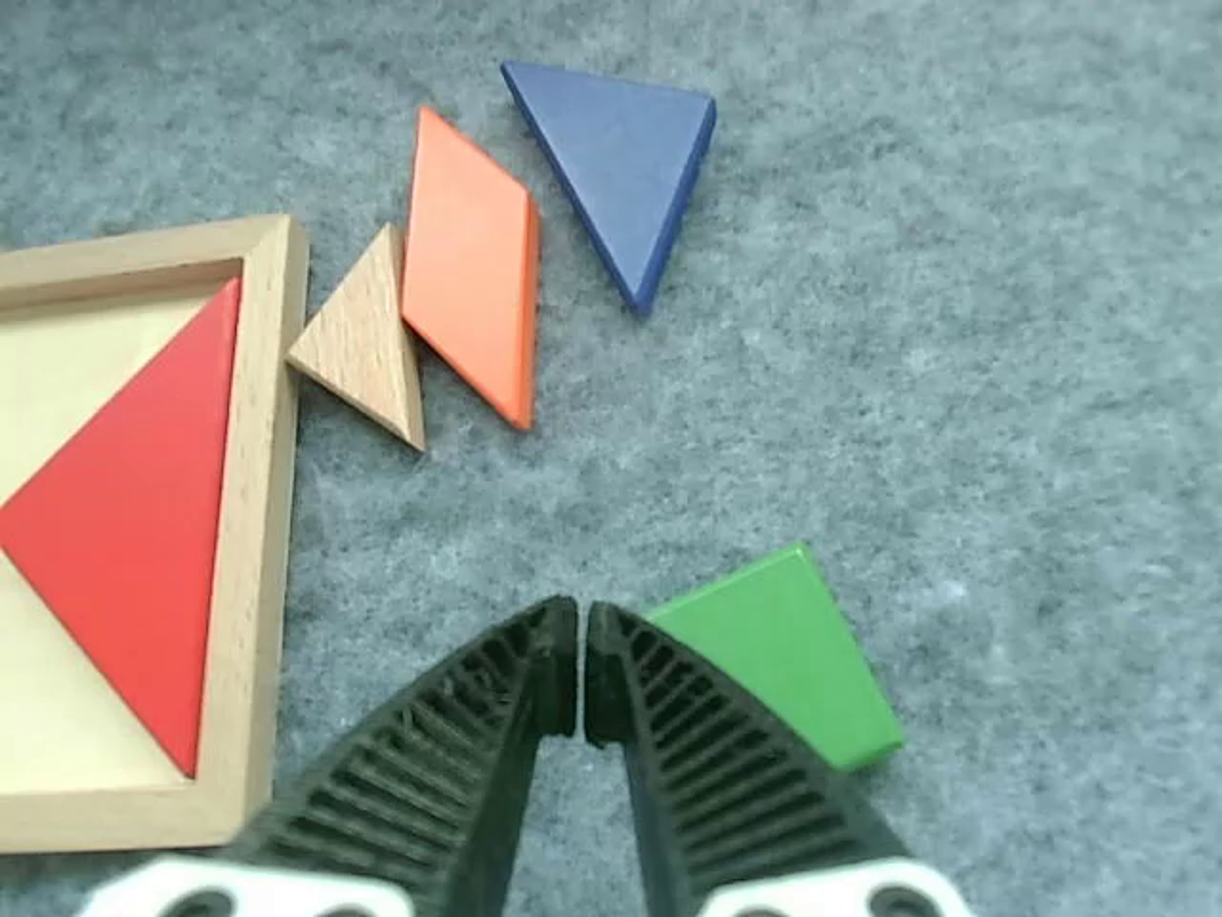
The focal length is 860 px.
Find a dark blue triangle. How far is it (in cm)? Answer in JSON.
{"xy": [625, 144], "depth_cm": 16.9}
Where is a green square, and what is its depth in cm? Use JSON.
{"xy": [766, 621], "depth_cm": 13.9}
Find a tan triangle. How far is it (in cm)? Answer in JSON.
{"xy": [354, 348], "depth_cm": 16.6}
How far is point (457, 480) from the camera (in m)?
0.16
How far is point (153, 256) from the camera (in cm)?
17.9
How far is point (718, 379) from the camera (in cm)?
16.3
